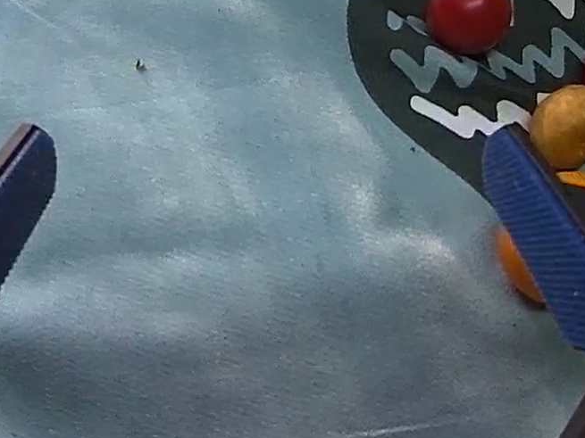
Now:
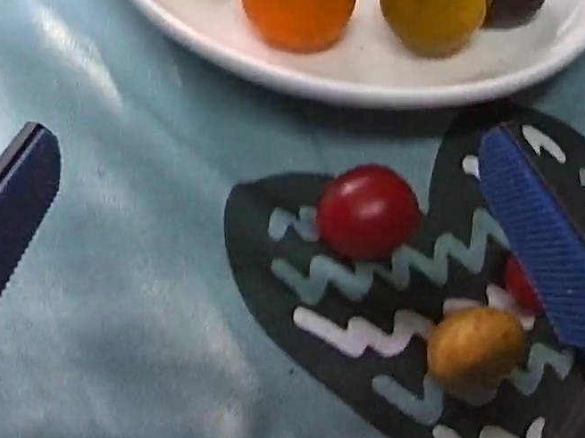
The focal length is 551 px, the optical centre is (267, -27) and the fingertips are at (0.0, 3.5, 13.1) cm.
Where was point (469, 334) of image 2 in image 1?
[569, 100]
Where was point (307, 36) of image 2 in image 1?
out of view
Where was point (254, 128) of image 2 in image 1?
out of view
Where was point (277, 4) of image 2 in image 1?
out of view
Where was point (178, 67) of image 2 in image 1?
out of view
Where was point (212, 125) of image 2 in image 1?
out of view
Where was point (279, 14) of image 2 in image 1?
out of view
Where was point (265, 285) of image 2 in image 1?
[385, 74]
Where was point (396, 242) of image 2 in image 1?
[493, 41]
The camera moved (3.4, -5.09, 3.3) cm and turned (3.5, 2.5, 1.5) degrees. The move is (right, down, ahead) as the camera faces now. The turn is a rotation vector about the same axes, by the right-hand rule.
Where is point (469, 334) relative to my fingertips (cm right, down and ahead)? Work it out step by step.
Same point in image 1: (569, 100)
Lens distortion: too large to triangulate
Depth ~ 11.8 cm
Right of the camera ~ 5.5 cm
Down from the camera ~ 9.8 cm
From the fingertips = (right, down, depth) - fingertips = (5.5, 9.8, 11.8) - (0.0, 3.5, 13.1) = (5.5, 6.3, -1.3) cm
Would closing now pinch that exact spot? no
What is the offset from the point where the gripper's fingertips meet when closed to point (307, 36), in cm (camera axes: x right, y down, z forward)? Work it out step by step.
Same point in image 1: out of view, so can't triangulate
Depth ~ 20.5 cm
Right of the camera = (x - centre x) * depth / focal length = (307 - 267) * 20.5 / 551 = 1.5 cm
Down from the camera = (y - centre y) * depth / focal length = (36 - (-27)) * 20.5 / 551 = 2.3 cm
From the fingertips = (right, down, depth) - fingertips = (1.5, 2.3, 20.5) - (0.0, 3.5, 13.1) = (1.5, -1.2, 7.4) cm
Would closing now pinch that exact spot? no
